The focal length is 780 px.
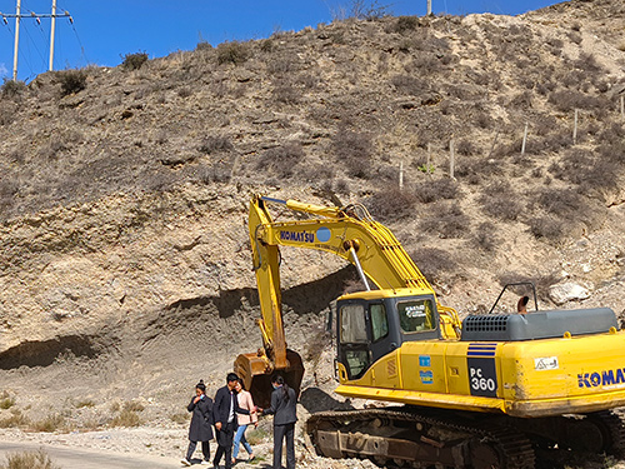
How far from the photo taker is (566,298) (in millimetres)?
22113

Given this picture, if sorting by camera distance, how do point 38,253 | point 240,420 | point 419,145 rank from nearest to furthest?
point 240,420
point 38,253
point 419,145

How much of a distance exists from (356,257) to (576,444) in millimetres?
4968

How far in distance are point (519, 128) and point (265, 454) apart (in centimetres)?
2242

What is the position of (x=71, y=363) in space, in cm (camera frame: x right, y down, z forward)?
(-760, 409, 2400)

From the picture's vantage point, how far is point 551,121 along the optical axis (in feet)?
113

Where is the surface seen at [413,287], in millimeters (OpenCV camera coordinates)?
(1786, 960, 14716)

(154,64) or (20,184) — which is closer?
(20,184)

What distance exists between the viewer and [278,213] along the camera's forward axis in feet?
59.9

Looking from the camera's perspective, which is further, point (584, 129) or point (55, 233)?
point (584, 129)

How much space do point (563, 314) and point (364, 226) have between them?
173 inches

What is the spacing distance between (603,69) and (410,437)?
31016 millimetres

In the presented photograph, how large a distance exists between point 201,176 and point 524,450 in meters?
16.6

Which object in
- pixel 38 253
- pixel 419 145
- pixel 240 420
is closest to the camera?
pixel 240 420

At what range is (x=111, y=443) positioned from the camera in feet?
56.8

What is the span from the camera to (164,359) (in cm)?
2363

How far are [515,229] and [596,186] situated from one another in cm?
413

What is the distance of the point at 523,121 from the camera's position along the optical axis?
34143mm

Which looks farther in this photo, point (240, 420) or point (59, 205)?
point (59, 205)

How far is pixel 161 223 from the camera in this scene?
25.4m

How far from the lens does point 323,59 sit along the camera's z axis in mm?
36559

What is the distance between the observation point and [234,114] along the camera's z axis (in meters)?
31.3

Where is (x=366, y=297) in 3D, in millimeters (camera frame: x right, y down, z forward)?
(909, 1088, 13907)
